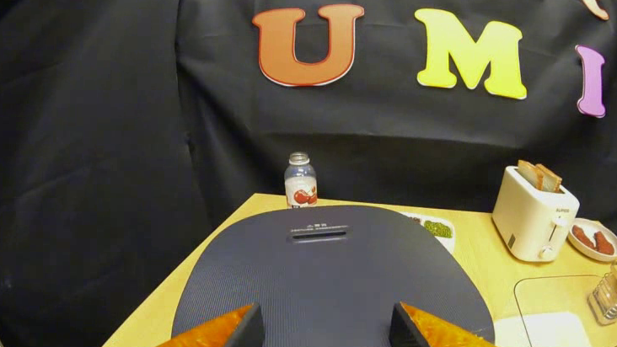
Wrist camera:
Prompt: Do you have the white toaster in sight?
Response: yes

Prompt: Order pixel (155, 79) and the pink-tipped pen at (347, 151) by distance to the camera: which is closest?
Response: pink-tipped pen not visible

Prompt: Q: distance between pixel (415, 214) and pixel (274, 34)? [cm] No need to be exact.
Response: 66 cm

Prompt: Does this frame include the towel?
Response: no

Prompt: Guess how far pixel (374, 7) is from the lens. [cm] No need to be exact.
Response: 59 cm

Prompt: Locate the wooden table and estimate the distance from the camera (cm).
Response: (490, 280), 35 cm

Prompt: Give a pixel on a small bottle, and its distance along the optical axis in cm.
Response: (299, 181), 49 cm

